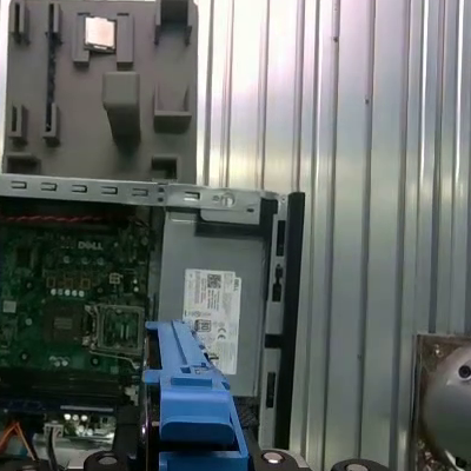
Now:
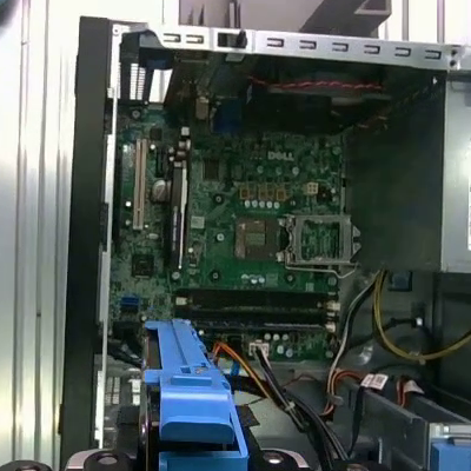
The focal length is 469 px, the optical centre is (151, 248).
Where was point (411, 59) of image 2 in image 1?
[118, 196]
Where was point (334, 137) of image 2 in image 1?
[141, 229]
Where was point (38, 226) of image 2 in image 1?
out of view
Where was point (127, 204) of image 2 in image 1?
out of view
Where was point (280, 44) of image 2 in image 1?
out of view
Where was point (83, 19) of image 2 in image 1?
out of view
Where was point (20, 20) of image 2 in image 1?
out of view
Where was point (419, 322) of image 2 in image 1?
hidden
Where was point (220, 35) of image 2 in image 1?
out of view
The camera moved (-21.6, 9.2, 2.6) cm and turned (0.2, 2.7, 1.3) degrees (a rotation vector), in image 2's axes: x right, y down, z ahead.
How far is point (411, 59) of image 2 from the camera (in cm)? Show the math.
Match in image 1: (118, 196)
Lens distortion: small
With the camera's turn undone = (118, 196) rotated by (-0.2, -2.7, -1.3) degrees = (95, 198)
Shift in x = 95 - 411 = -316 px
Pixels from centre = 95 - 151 = -56 px
Depth = (focal length * move right - pixels from centre * move ahead) / shift = (469 * (-21.6) - (-56) * 2.6) / (-316) = (-10130.4 - (-145.6)) / (-316) = -9984.8 / (-316) = 31.6 cm
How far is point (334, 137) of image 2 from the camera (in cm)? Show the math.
Match in image 1: (141, 229)
Lens distortion: small
With the camera's turn undone = (141, 229) rotated by (-0.2, -2.7, -1.3) degrees = (118, 231)
Shift in x = 118 - 334 = -216 px
Pixels from centre = 118 - 151 = -33 px
Depth = (focal length * move right - pixels from centre * move ahead) / shift = (469 * (-21.6) - (-33) * 2.6) / (-216) = (-10130.4 - (-85.8)) / (-216) = -10044.6 / (-216) = 46.5 cm
